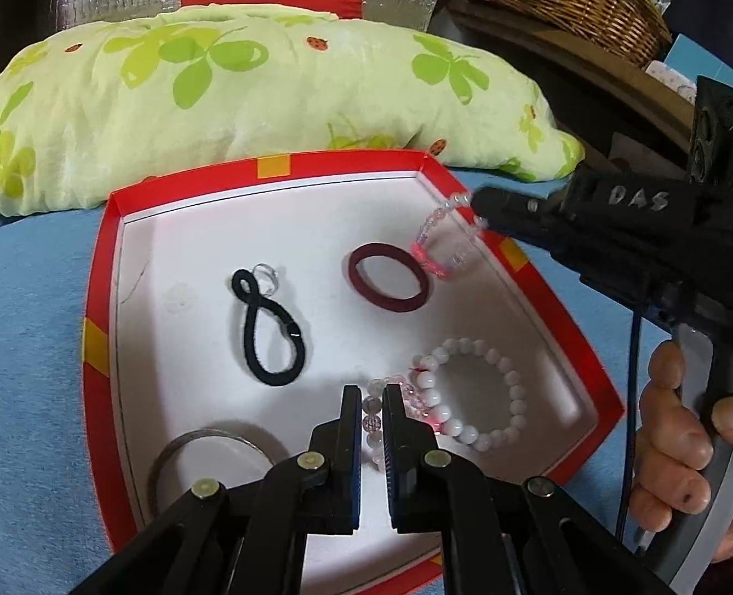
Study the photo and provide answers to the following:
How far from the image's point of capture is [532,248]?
285 mm

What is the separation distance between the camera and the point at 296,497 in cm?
6.4

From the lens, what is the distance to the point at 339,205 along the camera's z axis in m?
0.245

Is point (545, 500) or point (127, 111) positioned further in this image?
point (127, 111)

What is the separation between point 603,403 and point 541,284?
3.62 inches

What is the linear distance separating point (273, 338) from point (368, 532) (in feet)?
0.348

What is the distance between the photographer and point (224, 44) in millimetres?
185

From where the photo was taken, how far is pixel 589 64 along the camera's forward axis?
1.260ft

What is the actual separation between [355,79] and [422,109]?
66mm

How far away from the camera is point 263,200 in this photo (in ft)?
0.761

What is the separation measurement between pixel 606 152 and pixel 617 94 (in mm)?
330

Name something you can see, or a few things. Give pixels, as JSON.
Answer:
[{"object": "white bead bracelet", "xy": [476, 392]}, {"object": "small clear ring", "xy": [268, 275]}, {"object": "dark red hair band", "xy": [391, 283]}, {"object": "grey metal bangle", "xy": [201, 439]}, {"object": "blue bed cover", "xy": [5, 327]}, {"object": "clear-beaded bracelet", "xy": [373, 417]}]

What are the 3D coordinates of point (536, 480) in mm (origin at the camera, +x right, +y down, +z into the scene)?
(41, 44, 65)

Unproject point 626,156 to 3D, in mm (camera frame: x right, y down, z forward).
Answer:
(637, -352, 585)

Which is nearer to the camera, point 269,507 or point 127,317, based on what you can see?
point 269,507

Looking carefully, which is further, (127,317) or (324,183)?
(324,183)

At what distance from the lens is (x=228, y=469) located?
0.124 m

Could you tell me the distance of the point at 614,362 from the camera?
222 millimetres
